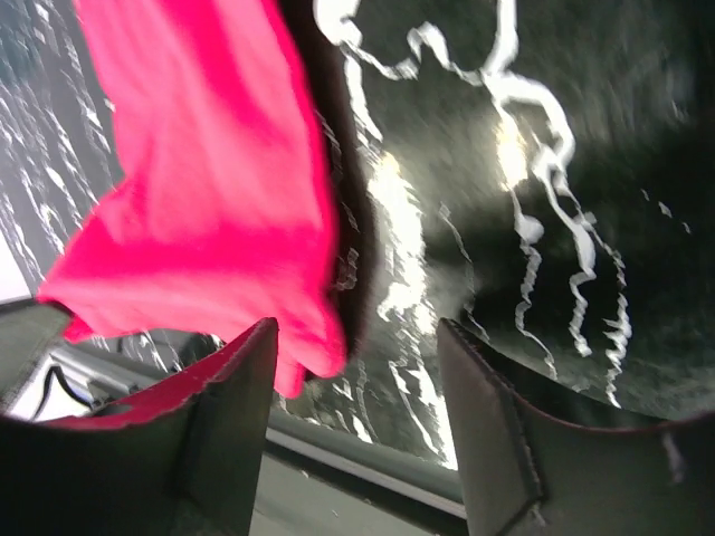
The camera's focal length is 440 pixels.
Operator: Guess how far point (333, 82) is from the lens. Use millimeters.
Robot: 149 millimeters, roughly.
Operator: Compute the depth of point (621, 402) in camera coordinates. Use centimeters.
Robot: Maybe 12.5 centimeters.
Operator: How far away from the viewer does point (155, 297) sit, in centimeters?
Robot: About 20.5 centimeters from the camera.
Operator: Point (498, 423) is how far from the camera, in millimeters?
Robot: Maybe 85 millimeters.
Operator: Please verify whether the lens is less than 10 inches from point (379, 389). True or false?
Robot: True.
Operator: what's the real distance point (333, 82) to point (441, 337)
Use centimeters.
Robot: The distance is about 9.4 centimeters.
